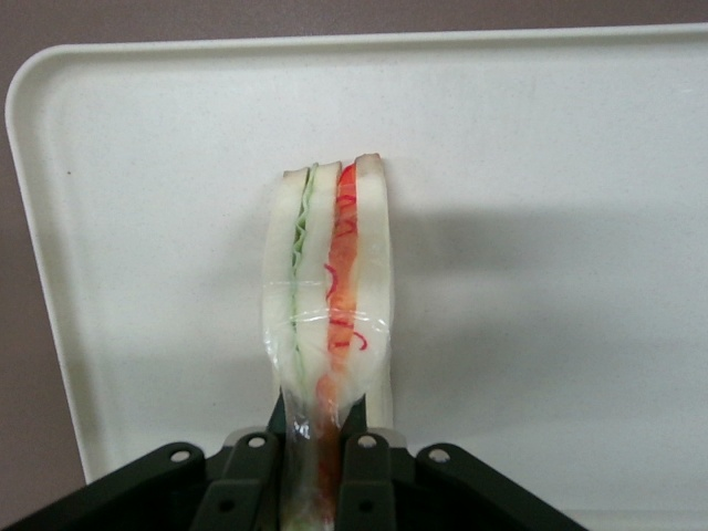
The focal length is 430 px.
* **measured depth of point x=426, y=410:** 23.2 centimeters
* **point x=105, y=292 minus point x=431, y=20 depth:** 3.5 centimeters
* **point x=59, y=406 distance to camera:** 24.0 centimeters
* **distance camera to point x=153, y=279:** 21.7 centimeters
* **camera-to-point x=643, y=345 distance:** 21.9 centimeters
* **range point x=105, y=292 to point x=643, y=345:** 27.7 centimeters
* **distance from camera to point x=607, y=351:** 22.0 centimeters
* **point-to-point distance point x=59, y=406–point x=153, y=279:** 10.0 centimeters
